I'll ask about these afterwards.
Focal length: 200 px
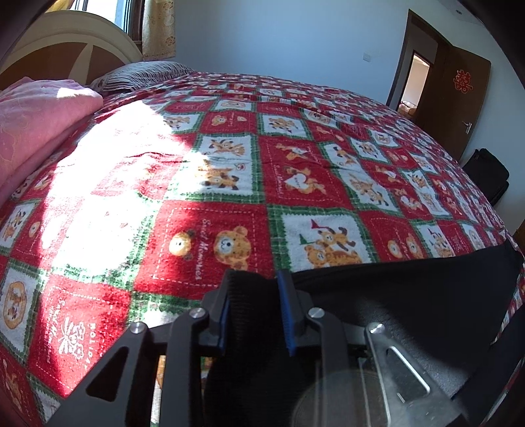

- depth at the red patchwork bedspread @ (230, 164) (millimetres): 221
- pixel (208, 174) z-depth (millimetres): 204
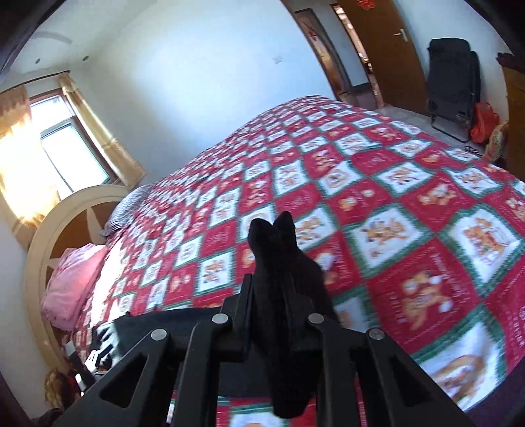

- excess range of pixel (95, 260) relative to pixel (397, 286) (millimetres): 680
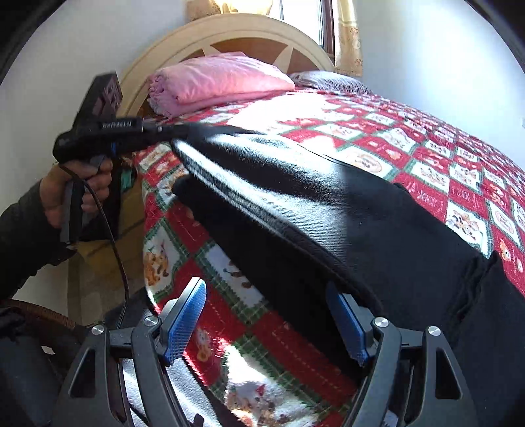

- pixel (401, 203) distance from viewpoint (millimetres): 154
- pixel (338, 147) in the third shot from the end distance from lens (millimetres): 294
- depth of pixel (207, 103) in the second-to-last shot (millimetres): 1950
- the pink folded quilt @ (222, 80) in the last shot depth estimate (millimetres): 563
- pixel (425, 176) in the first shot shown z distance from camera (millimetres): 319
